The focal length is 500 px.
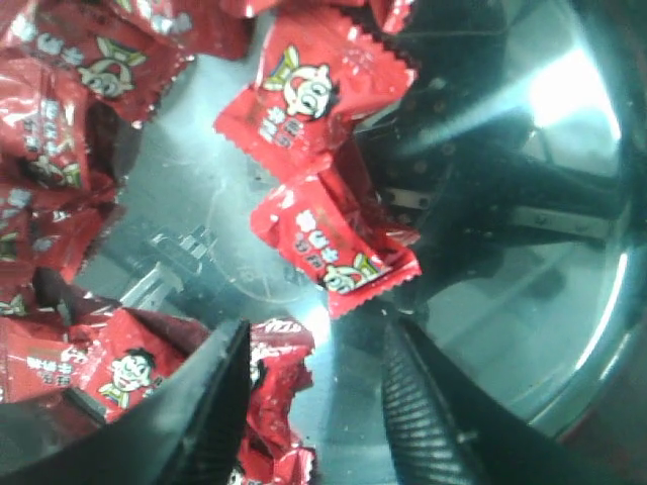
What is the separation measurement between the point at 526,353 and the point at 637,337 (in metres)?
0.026

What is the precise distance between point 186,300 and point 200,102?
0.061 meters

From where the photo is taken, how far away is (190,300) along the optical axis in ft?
0.498

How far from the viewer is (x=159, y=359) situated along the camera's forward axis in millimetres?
150

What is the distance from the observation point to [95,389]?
0.481ft

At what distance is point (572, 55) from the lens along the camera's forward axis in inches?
4.20

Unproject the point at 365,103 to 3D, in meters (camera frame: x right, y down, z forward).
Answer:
(0.009, -0.025, 0.105)

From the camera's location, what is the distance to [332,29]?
0.103 m

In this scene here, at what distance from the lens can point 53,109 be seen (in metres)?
0.119

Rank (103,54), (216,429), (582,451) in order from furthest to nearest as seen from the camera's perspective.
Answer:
(582,451)
(103,54)
(216,429)

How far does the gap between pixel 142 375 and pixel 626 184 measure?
0.447 ft

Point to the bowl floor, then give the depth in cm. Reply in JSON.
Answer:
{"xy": [506, 302], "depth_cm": 13.0}

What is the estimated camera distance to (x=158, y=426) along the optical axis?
0.072 meters

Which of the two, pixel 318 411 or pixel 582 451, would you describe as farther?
pixel 318 411

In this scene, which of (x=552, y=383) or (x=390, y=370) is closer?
(x=390, y=370)

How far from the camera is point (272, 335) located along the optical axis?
0.147 meters

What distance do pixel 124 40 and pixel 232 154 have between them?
1.43 inches

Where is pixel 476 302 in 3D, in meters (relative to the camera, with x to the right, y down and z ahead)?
(0.041, 0.021, 0.132)
